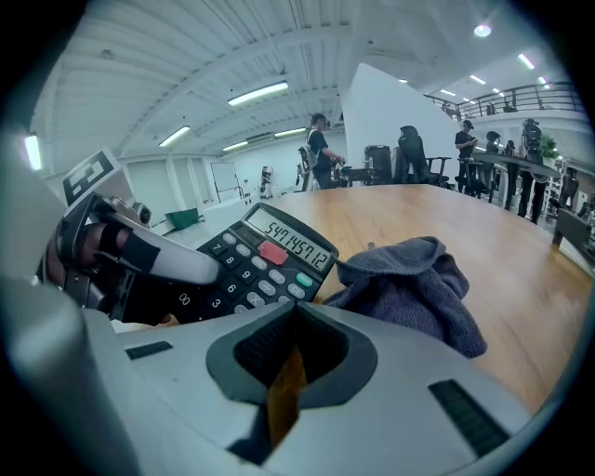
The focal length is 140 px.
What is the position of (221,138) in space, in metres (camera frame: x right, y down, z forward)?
(-2.730, -3.495, 4.100)

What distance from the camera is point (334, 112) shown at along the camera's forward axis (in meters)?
3.400

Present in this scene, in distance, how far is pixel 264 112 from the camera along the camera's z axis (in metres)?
3.137

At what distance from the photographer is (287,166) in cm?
515.8

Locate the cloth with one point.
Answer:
[409, 288]

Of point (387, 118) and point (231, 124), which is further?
point (231, 124)

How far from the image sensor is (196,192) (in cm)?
492.5

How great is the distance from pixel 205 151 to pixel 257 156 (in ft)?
7.238

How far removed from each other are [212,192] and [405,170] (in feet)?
22.621

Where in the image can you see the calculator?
(271, 257)

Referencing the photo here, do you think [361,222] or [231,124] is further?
[231,124]

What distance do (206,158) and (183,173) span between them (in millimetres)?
1208

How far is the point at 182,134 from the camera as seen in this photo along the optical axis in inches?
114.58

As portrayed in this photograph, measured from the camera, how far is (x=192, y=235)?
3090mm

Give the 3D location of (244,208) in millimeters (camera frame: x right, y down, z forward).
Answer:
(-1164, -582, 2970)

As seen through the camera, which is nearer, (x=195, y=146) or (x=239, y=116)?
(x=239, y=116)

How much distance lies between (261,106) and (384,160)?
10.526ft

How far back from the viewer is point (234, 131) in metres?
3.903

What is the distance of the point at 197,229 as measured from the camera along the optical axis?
3.566m
